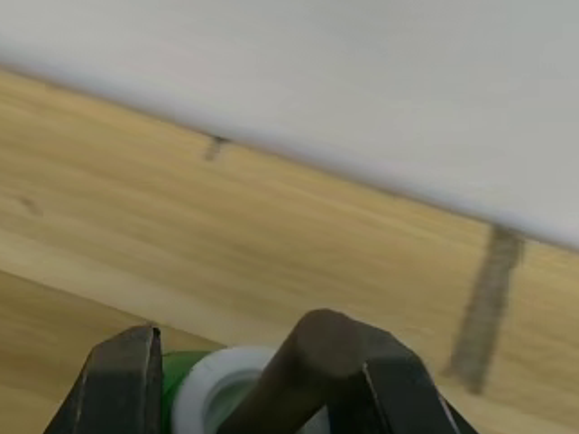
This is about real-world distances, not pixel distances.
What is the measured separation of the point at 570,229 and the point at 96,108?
0.425 ft

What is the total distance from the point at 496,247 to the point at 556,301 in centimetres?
1.9

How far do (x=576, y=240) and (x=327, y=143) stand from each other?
0.232ft

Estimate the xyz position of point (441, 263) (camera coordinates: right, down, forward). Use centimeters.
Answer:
(3.7, 1.2, 18.2)

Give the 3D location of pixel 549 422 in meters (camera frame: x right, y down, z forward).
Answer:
(0.058, 0.047, 0.165)

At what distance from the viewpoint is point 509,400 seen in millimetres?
165

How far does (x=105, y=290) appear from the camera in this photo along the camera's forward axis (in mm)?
155

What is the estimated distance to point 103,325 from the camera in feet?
0.49

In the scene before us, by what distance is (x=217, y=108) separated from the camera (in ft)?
0.65

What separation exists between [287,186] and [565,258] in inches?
2.91

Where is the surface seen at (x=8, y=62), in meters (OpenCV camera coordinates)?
(-0.079, -0.044, 0.192)

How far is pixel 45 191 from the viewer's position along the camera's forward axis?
0.17 m

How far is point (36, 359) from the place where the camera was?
141 mm

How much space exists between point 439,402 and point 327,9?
0.13 metres

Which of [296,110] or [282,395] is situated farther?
[296,110]

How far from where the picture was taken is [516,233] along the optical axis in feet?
0.64

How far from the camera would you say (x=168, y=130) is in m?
0.18

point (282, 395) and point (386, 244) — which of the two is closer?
point (282, 395)

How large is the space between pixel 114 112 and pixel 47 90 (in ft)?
0.06

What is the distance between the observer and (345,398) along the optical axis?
3.21 inches

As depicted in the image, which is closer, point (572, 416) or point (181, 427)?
point (181, 427)
